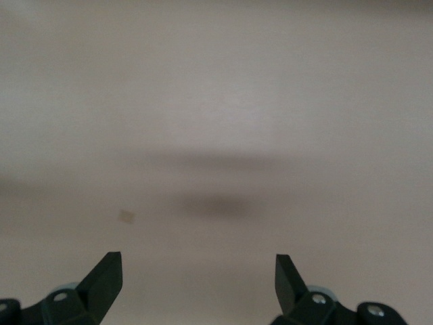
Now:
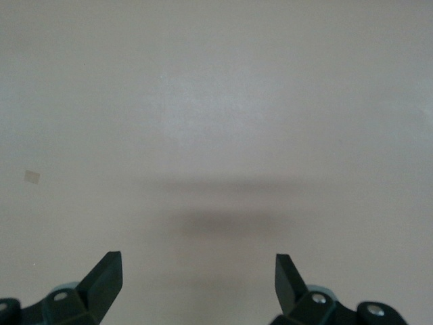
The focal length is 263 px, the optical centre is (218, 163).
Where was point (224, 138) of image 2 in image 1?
[340, 183]
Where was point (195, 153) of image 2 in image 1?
[306, 198]
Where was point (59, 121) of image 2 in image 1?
[157, 158]
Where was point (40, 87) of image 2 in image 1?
[140, 121]
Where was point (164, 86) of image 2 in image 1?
[276, 123]
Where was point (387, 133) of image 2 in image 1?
out of view
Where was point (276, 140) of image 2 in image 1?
[399, 187]
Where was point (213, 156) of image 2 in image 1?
[326, 202]
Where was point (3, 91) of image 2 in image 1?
[100, 124]
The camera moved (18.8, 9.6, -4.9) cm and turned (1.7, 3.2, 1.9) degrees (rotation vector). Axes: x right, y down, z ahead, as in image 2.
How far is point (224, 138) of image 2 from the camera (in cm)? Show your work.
Same point in image 1: (340, 183)
Lens distortion: small
Corrected for the turn = (340, 183) rotated by (-1.7, -3.2, -1.9) degrees = (324, 187)
Disparity in x = 324 − 224 = 100 px
Pixels from centre = 324 − 218 = 106 px
Depth = (focal length × move right − pixels from centre × move ahead) / disparity = (263 × 18.8 − 106 × (-4.9)) / 100 = (4944.4 − (-519.4)) / 100 = 5463.8 / 100 = 54.6 cm
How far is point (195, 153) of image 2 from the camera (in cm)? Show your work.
Same point in image 1: (306, 198)
Lens distortion: small
Corrected for the turn = (306, 198) rotated by (-1.7, -3.2, -1.9) degrees = (291, 203)
Disparity in x = 291 − 195 = 96 px
Pixels from centre = 291 − 218 = 73 px
Depth = (focal length × move right − pixels from centre × move ahead) / disparity = (263 × 18.8 − 73 × (-4.9)) / 96 = (4944.4 − (-357.7)) / 96 = 5302.1 / 96 = 55.2 cm
